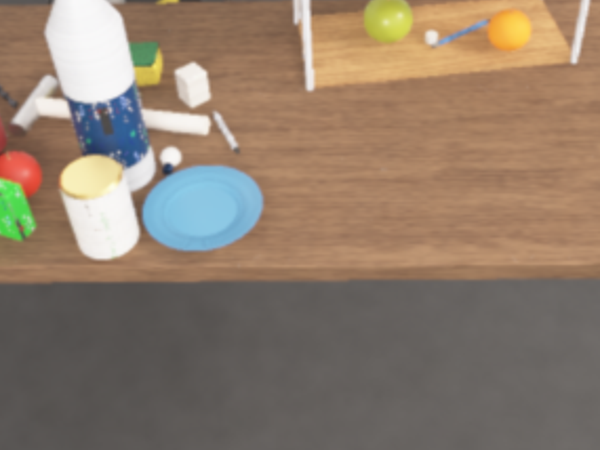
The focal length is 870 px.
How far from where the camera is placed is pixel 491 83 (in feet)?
4.161

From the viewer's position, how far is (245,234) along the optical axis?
1.085m

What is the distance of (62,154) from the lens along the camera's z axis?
120.8 cm

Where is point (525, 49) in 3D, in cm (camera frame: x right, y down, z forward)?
(34.6, -26.9, 130.6)

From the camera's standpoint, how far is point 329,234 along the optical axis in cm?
107.8

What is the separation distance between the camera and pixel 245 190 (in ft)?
3.685

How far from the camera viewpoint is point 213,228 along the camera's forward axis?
109.0cm

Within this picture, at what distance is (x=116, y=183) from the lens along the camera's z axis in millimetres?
1004

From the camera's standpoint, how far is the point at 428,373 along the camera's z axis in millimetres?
1761

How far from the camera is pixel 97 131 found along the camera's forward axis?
42.06 inches

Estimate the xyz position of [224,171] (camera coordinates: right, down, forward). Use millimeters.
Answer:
(-100, -71, 1147)

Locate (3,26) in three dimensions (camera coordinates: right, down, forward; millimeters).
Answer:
(-492, -331, 1439)
